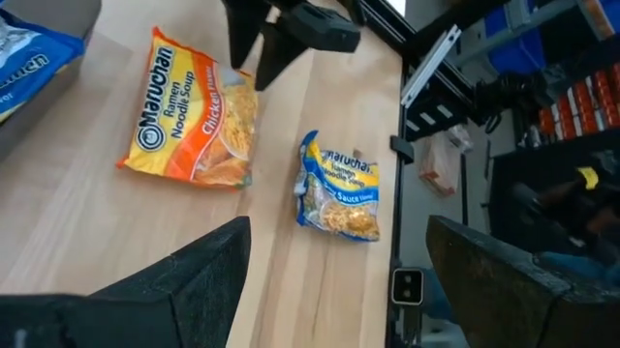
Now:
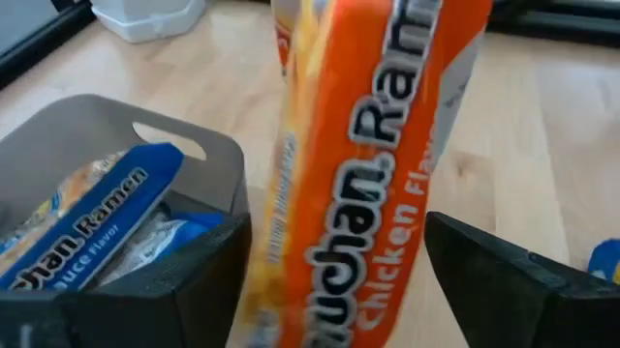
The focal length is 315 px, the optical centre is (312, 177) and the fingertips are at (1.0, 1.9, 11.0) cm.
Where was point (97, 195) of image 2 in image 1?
out of view
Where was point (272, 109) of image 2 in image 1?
out of view
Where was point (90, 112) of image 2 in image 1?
out of view
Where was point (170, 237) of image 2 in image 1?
[26, 41]
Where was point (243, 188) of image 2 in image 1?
[92, 30]
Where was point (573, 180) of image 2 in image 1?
[315, 100]
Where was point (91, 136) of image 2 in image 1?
out of view
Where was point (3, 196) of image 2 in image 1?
out of view
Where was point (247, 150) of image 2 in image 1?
out of view
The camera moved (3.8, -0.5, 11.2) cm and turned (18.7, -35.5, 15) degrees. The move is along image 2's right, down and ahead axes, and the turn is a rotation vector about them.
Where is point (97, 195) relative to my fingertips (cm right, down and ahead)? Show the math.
Same point in image 1: out of view, so can't triangulate
Depth ~ 14.1 cm
Right of the camera ~ -9.8 cm
Down from the camera ~ 0.8 cm
Offset = (right, down, depth) - fingertips = (-9.8, 0.8, 14.1) - (1.0, 1.9, 11.0) = (-10.8, -1.1, 3.1) cm
Between the fingers? no
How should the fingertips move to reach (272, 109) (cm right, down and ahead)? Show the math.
Same point in image 1: out of view, so can't triangulate
Depth ~ 30.4 cm
Right of the camera = (x - centre x) * depth / focal length = (272 - 312) * 30.4 / 315 = -3.9 cm
Down from the camera = (y - centre y) * depth / focal length = (109 - 177) * 30.4 / 315 = -6.6 cm
Offset = (right, down, depth) - fingertips = (-3.9, -6.6, 30.4) - (1.0, 1.9, 11.0) = (-4.9, -8.5, 19.4) cm
Between the fingers? no
